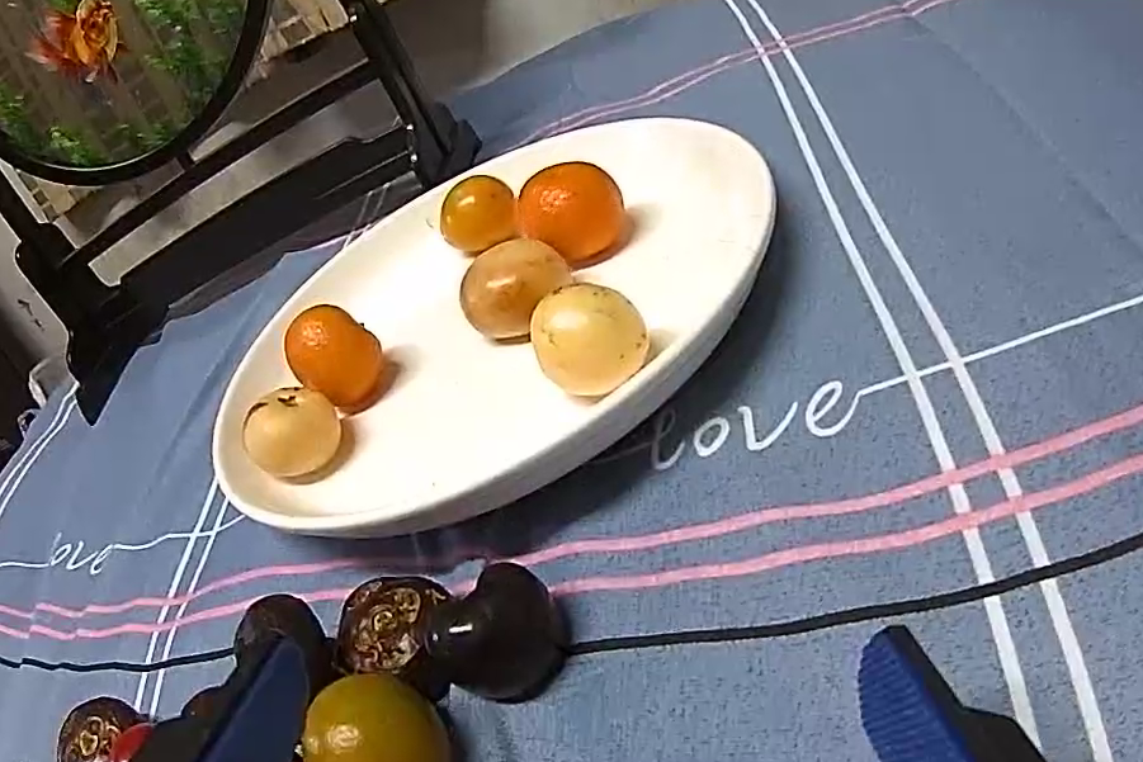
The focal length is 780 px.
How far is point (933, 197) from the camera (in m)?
0.26
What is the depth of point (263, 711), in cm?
9.3
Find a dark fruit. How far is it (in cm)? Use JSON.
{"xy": [496, 639], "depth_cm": 19.0}
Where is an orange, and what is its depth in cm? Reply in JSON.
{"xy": [574, 209], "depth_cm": 31.7}
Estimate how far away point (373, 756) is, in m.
0.17
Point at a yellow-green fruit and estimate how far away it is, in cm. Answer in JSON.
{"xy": [377, 748], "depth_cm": 16.8}
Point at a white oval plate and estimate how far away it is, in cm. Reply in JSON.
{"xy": [468, 427], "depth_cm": 28.7}
